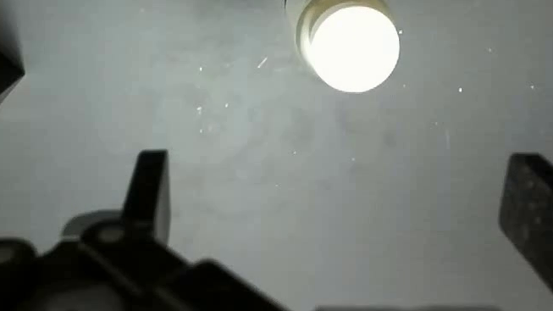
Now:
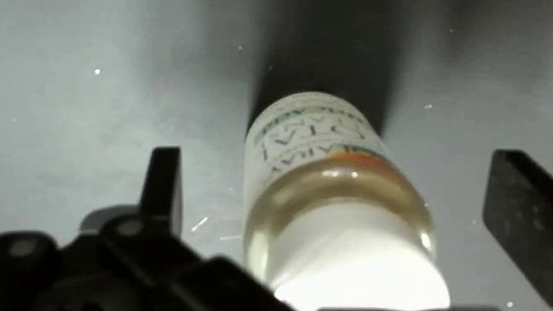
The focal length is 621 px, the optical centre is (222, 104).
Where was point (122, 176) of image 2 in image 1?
[211, 38]
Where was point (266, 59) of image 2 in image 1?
out of view
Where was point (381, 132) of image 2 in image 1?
out of view
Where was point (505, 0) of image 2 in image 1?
out of view
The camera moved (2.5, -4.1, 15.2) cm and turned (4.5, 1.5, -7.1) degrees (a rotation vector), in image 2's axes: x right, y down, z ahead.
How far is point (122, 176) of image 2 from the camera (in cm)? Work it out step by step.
Match in image 1: (211, 38)
Lens distortion: small
With the camera's turn undone = (211, 38) rotated by (-4.5, -1.5, 7.1) degrees = (200, 85)
Parallax in y = 85 - 176 = -91 px
Pixels from centre = 85 - 104 = -19 px
Depth = (focal length * move down - pixels from centre * move ahead) / parallax = (621 * (-4.1) - (-19) * 15.2) / (-91) = (-2546.1 - (-288.8)) / (-91) = -2257.3 / (-91) = 24.8 cm
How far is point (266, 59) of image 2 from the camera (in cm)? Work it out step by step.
Match in image 1: out of view, so can't triangulate
Depth by eye: about 23.2 cm
